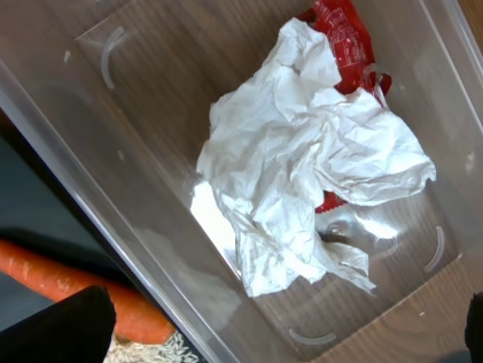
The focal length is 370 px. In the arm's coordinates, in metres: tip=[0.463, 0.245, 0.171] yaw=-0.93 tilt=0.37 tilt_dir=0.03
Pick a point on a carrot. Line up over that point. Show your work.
Carrot: pixel (52, 278)
Spot straight below the gripper: (243, 195)
Error right in the image ≈ -0.117 m
Error up in the image ≈ -0.051 m
Image right, in the arm's axes = (cos(yaw), sin(yaw)) = (cos(-0.93), sin(-0.93)) = (0.598, -0.802)
Image up, in the arm's axes = (-sin(yaw), cos(yaw)) = (0.802, 0.598)
Move = error right × image right + error up × image up = -0.117 × (0.598, -0.802) + (-0.051) × (0.802, 0.598) = (-0.111, 0.063) m
Goal = tip + move = (0.463, 0.245) + (-0.111, 0.063) = (0.352, 0.308) m
Distance to move = √((-0.111)² + 0.063²) = 0.128 m
Lined up already (within 0.02 m)? 0.128 ≥ 0.02, so no
